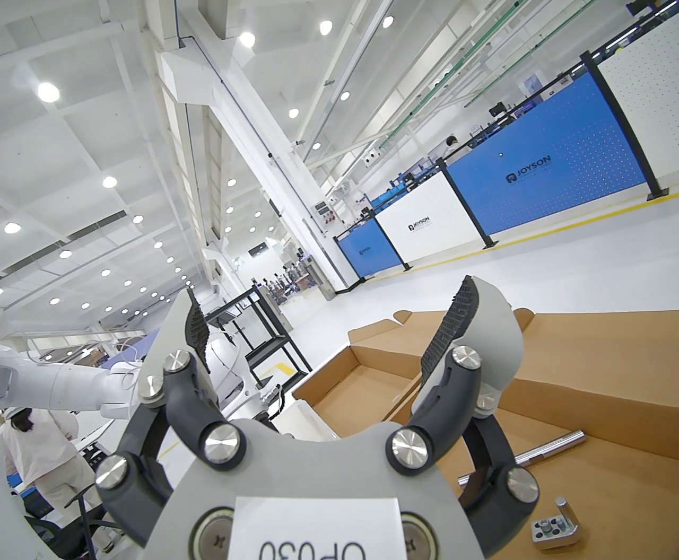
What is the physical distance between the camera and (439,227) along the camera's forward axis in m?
2.913

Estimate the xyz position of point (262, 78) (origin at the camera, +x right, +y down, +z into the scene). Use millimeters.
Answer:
(-940, -2656, 3514)

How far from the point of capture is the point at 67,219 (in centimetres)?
356.0

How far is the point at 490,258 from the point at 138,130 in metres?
4.546

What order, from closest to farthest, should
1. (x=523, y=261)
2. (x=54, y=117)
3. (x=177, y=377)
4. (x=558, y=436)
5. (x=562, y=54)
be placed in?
(x=177, y=377) < (x=558, y=436) < (x=523, y=261) < (x=54, y=117) < (x=562, y=54)

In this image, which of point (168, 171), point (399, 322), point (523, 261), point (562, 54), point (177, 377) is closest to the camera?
point (177, 377)

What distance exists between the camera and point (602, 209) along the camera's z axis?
6.176 ft

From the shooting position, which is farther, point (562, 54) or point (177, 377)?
point (562, 54)

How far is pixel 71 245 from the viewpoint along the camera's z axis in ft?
12.935

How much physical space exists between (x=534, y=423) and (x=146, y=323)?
670.2cm

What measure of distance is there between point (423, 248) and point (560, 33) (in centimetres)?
345.6

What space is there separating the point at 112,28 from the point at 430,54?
4643 mm

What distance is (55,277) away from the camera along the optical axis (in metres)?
4.169

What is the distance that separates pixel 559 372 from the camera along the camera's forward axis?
311 mm

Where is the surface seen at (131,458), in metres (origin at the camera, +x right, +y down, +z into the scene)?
(-0.051, 0.049, 0.062)

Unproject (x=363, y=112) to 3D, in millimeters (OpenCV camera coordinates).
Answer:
(690, -3237, 5257)

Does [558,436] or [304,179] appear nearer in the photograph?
[558,436]

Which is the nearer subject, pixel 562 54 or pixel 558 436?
pixel 558 436

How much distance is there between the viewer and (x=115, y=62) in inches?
100.01

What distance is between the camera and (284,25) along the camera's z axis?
308.6 centimetres

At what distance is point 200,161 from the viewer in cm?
419.1

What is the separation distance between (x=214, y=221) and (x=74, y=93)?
3087mm

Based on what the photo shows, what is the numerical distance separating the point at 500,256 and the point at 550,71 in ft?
10.312
